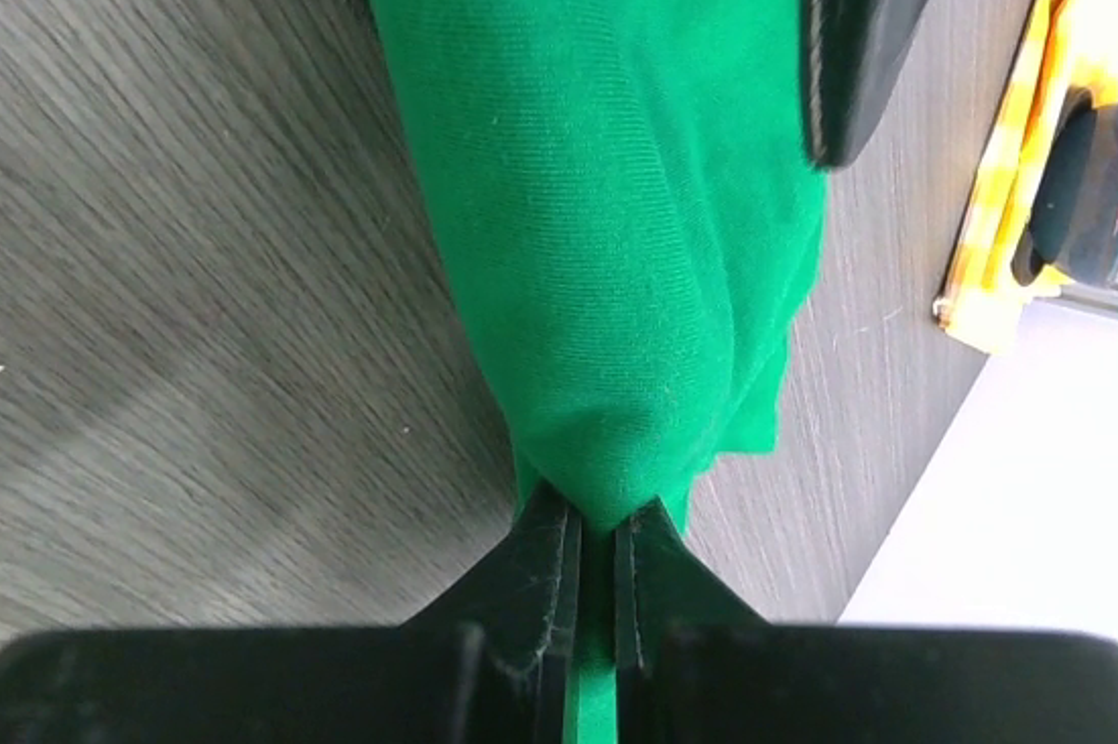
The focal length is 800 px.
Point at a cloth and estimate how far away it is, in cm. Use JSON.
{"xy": [980, 305], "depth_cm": 54.1}
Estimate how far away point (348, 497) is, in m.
0.205
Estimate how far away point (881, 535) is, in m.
0.634
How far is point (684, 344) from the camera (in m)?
0.122
